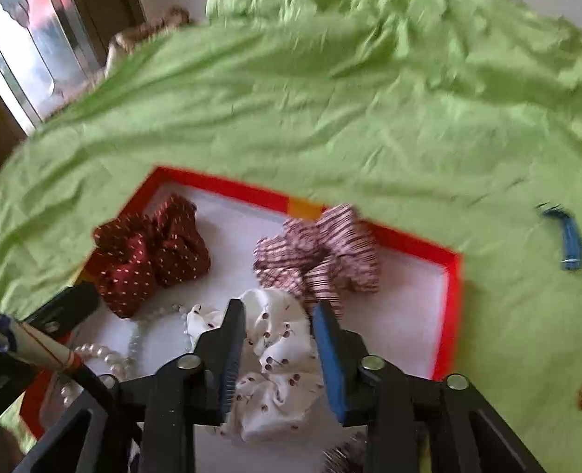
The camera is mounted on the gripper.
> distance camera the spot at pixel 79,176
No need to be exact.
roughly 10 inches
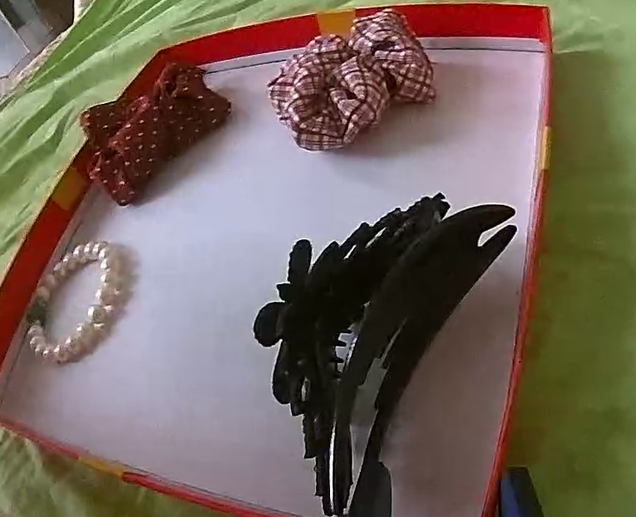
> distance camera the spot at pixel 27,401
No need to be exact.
roughly 9 inches
